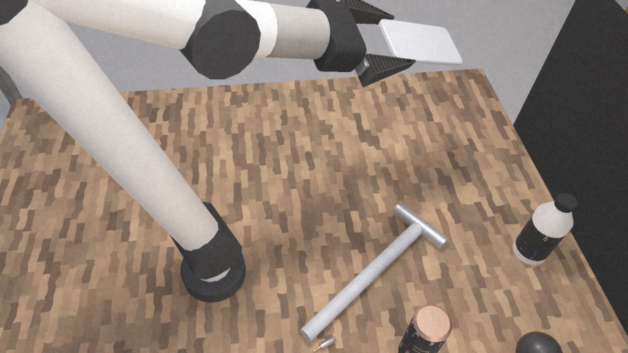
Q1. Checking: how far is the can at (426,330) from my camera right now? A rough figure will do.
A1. Estimated at 64 cm.

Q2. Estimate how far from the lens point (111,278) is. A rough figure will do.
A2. I'd say 82 cm.

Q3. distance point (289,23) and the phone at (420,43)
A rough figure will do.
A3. It comes to 25 cm.

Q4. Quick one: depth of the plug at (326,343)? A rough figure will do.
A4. The plug at (326,343) sits about 75 cm away.

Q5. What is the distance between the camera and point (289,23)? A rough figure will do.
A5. 55 cm, roughly.

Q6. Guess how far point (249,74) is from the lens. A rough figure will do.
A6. The camera is 245 cm from point (249,74).

